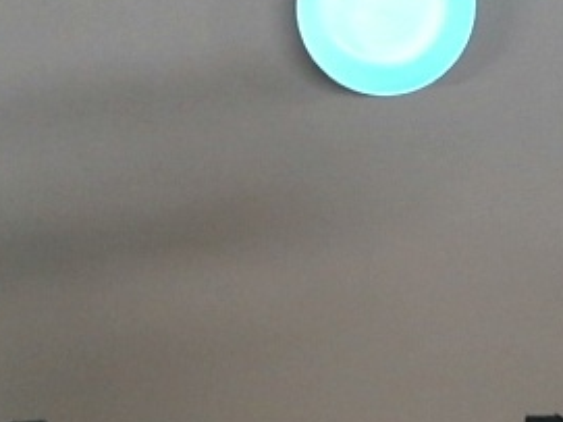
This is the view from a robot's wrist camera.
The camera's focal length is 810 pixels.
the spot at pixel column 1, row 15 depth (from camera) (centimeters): 58.1
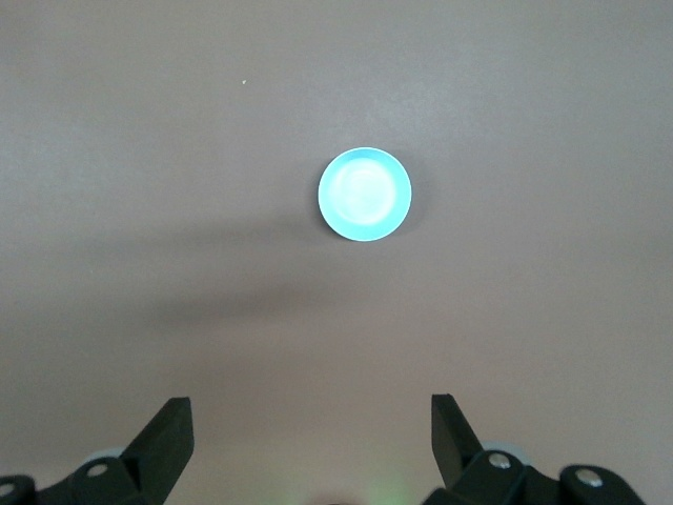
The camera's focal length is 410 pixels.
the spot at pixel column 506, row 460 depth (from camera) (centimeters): 10.2
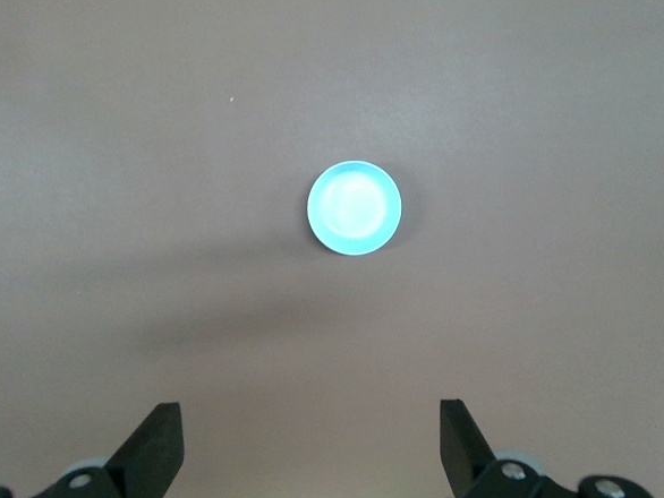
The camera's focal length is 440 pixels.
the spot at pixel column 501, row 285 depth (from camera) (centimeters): 61.8
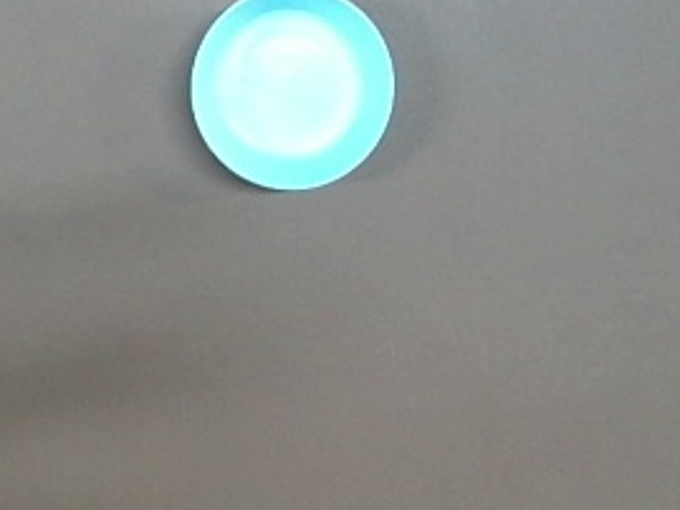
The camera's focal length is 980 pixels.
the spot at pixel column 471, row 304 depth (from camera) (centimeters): 66.0
